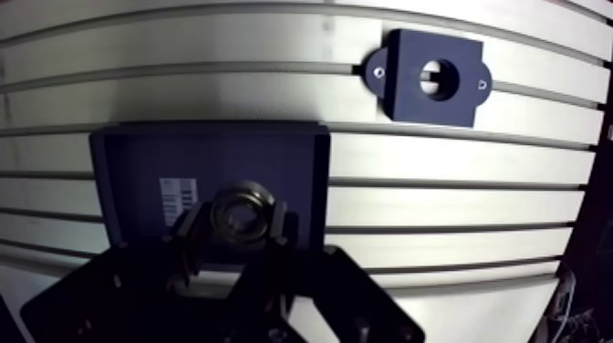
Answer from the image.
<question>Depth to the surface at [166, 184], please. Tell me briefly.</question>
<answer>The surface at [166, 184] sits about 306 mm away.</answer>
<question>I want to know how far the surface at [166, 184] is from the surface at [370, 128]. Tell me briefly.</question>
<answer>The distance is about 192 mm.</answer>
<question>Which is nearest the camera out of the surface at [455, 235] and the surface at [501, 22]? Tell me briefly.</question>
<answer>The surface at [501, 22] sits closer.</answer>
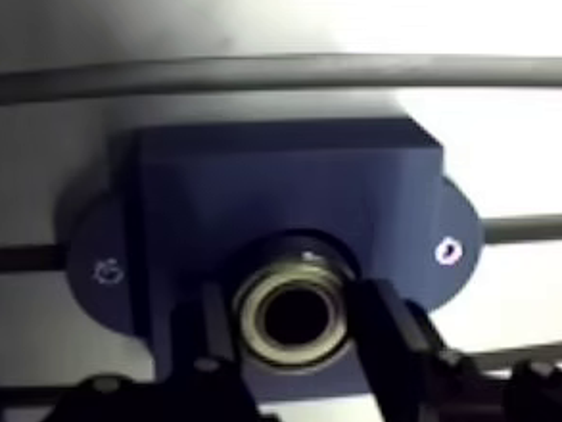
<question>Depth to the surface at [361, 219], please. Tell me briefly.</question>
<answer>The surface at [361, 219] sits about 184 mm away.</answer>
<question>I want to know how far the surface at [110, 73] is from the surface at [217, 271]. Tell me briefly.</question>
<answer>The distance is about 59 mm.</answer>
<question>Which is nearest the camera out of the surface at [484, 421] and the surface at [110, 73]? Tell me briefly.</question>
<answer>The surface at [484, 421] sits closer.</answer>
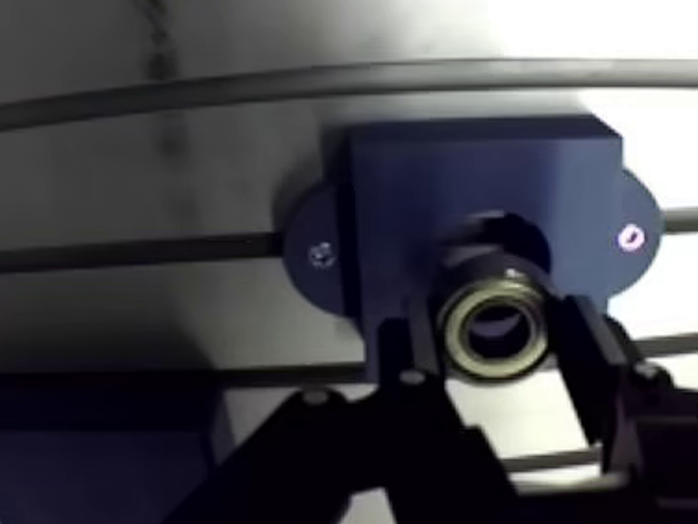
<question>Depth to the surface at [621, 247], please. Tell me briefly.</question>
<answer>The surface at [621, 247] sits about 212 mm away.</answer>
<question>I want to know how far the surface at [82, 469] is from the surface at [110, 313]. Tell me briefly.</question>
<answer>The distance is about 71 mm.</answer>
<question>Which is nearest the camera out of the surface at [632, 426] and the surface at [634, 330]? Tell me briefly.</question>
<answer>The surface at [632, 426] sits closer.</answer>
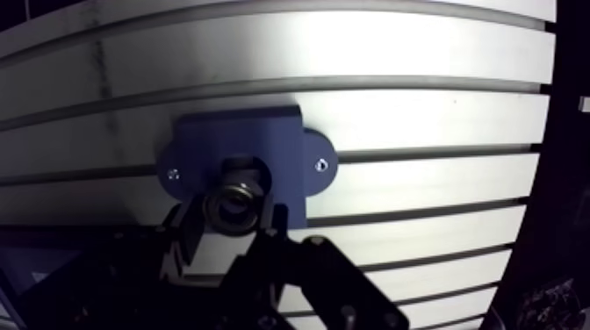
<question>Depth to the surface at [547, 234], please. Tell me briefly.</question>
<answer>The surface at [547, 234] sits about 1510 mm away.</answer>
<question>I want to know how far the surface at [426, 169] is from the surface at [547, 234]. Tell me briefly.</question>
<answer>The distance is about 1920 mm.</answer>
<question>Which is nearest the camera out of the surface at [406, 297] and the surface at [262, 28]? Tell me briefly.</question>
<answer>The surface at [262, 28] sits closer.</answer>
